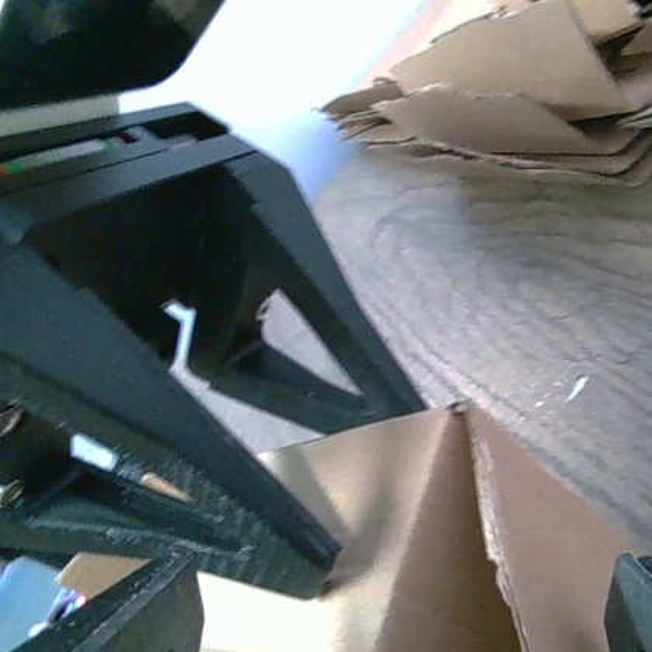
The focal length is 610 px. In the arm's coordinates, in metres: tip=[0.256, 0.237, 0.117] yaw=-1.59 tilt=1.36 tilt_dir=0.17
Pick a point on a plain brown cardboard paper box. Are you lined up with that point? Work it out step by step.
Plain brown cardboard paper box: pixel (454, 632)
Spot straight below the gripper: (435, 609)
Offset right in the image ≈ -0.001 m
Offset up in the image ≈ -0.002 m
Image right, in the arm's axes = (cos(yaw), sin(yaw)) = (cos(-1.59), sin(-1.59)) = (-0.019, -1.000)
Image up, in the arm's axes = (-sin(yaw), cos(yaw)) = (1.000, -0.019)
Move = offset right × image right + offset up × image up = -0.001 × (-0.019, -1.000) + (-0.002) × (1.000, -0.019) = (-0.002, 0.001) m
Goal = tip + move = (0.256, 0.237) + (-0.002, 0.001) = (0.254, 0.238) m
Distance to move = √((-0.002)² + 0.001²) = 0.002 m
Lined up (within 0.02 m)? 0.002 < 0.02, so yes
